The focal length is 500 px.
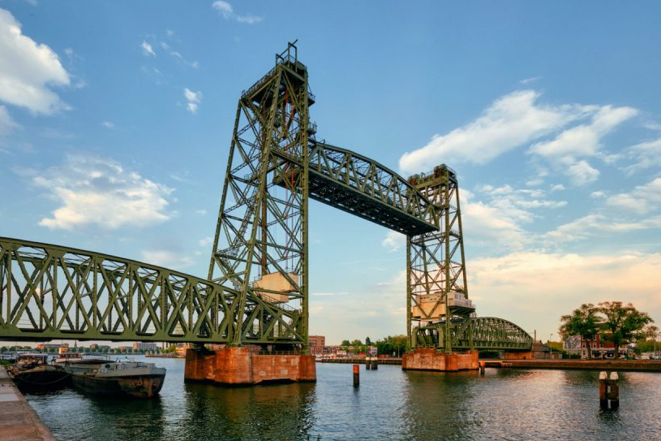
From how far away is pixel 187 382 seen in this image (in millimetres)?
57103

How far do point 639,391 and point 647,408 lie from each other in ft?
54.2

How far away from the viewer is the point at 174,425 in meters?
30.0

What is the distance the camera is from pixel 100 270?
42.5m

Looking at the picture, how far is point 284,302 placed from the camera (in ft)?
190

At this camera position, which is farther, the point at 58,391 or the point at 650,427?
the point at 58,391

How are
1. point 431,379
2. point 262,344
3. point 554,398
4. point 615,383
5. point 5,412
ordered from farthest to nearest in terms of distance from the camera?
point 431,379
point 262,344
point 554,398
point 615,383
point 5,412

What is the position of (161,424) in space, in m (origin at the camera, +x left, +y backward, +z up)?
(10.34, -30.61, -12.41)

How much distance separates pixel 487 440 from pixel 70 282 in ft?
107

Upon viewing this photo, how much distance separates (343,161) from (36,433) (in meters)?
53.5

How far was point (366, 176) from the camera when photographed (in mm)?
72835

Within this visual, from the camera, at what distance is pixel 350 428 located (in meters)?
30.8

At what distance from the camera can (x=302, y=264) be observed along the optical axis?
60446 millimetres

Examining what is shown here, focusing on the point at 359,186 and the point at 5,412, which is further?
the point at 359,186

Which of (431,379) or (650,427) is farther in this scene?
(431,379)

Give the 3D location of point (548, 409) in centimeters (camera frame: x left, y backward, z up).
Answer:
(-1681, -4005, -1457)

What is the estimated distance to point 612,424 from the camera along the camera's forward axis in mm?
33137

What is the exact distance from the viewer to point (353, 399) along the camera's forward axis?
45914 millimetres

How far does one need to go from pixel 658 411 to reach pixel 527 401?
9798mm

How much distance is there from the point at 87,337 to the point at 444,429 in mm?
28716

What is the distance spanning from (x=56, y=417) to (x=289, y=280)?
28.1 m

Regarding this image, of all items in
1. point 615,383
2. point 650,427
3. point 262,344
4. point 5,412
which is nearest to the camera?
point 5,412

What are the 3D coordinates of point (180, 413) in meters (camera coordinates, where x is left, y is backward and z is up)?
(10.44, -34.75, -13.35)
